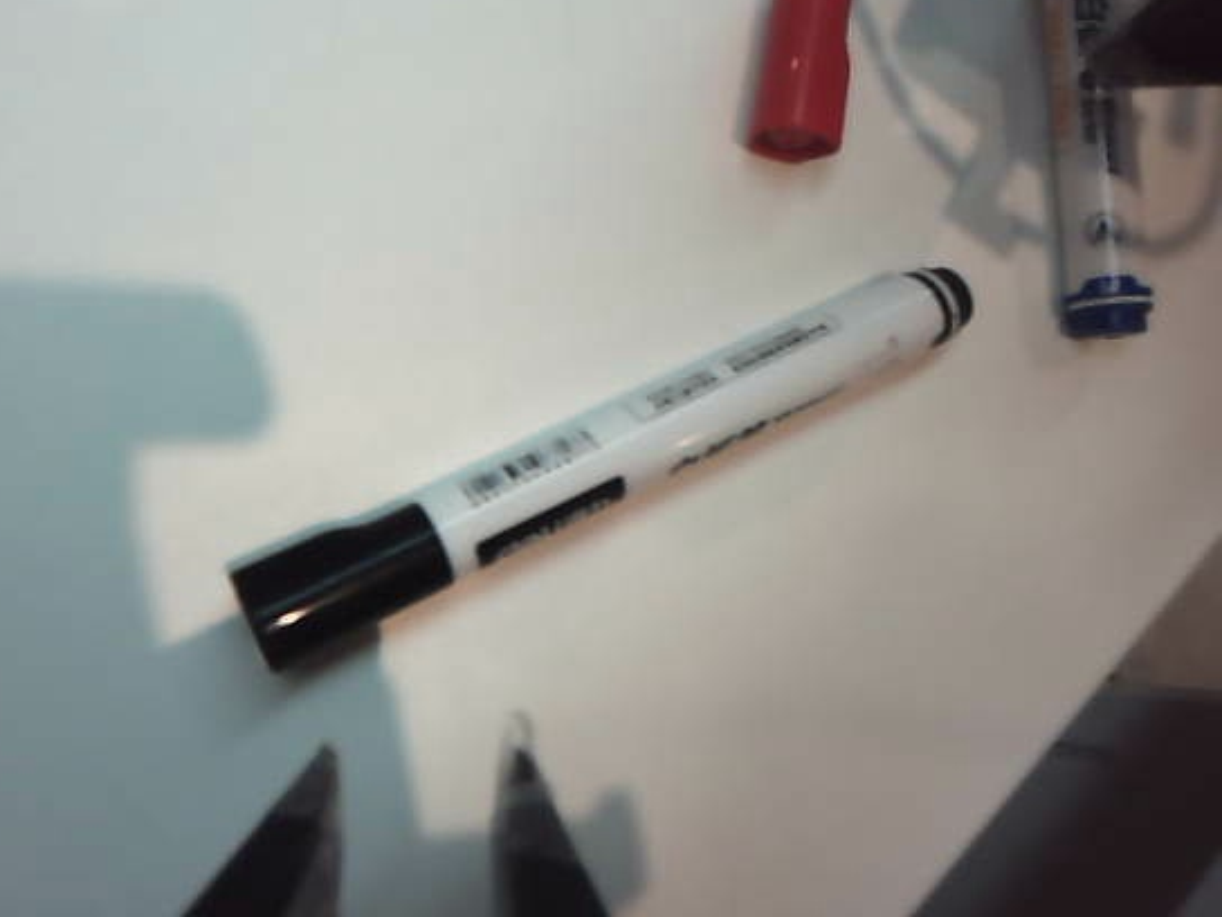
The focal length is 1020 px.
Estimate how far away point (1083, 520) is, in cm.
21.1
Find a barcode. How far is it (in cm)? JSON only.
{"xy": [560, 450], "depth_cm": 17.0}
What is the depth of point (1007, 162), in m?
0.216
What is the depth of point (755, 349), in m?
0.185
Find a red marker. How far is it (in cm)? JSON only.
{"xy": [800, 109], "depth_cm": 18.7}
